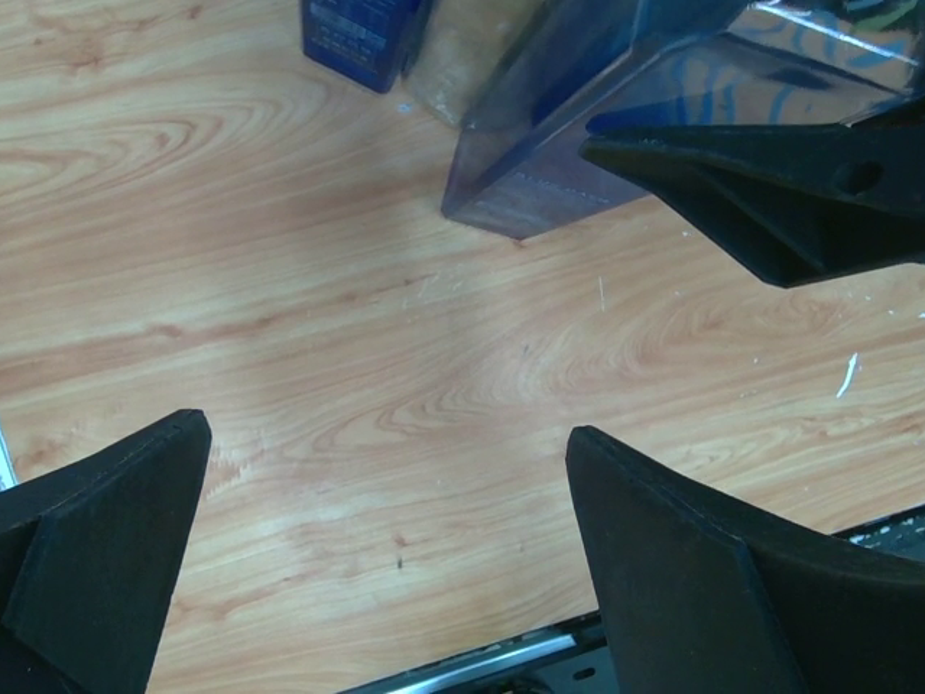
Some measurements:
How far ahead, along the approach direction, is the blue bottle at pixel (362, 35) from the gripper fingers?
The blue bottle at pixel (362, 35): 0.248 meters.
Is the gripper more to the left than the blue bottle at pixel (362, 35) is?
no
